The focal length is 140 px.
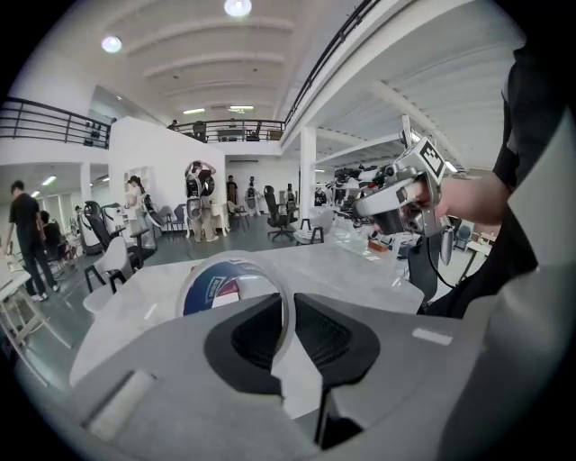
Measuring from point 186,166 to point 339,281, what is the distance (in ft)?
13.41

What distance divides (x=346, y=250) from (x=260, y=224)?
356.8cm

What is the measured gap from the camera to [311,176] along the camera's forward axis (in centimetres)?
271.7

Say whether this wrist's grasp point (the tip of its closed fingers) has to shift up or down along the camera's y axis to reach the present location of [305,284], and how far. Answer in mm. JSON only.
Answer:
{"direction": "down", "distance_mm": 167}

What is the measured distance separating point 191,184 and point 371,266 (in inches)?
123.69

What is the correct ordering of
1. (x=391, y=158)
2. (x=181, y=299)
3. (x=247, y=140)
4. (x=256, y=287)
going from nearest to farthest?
(x=181, y=299) → (x=256, y=287) → (x=391, y=158) → (x=247, y=140)

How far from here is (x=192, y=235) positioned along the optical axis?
315.1 cm

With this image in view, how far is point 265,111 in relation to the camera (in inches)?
252.28

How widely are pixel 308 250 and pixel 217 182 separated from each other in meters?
3.36

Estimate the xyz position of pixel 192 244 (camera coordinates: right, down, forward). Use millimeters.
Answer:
(-2095, 379, 2632)

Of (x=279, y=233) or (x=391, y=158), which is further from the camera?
(x=279, y=233)

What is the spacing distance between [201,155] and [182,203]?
136.7cm

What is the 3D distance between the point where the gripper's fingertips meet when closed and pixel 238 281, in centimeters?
47.9

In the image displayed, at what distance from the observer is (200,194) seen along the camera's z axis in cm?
247.9

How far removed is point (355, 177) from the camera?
1618 mm

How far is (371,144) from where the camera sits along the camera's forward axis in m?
1.09

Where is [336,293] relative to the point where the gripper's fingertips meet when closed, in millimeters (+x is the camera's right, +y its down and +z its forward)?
(167, 183, 333)

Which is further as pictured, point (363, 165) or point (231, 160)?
point (231, 160)

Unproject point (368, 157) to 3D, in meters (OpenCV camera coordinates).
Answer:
(1.142, -0.988, 1.618)

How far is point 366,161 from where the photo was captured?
1886 mm

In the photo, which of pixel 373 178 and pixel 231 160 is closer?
pixel 373 178

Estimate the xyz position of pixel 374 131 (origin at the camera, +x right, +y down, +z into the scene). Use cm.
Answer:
(219.9, -240.0, 264.0)

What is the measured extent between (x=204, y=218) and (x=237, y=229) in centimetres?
107.0

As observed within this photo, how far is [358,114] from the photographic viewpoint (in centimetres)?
204.4

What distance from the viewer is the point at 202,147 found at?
2876mm

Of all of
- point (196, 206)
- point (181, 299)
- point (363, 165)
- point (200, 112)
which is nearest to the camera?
point (181, 299)

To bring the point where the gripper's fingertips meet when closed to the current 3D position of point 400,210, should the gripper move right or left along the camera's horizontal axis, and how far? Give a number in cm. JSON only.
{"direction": "right", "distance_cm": 19.2}
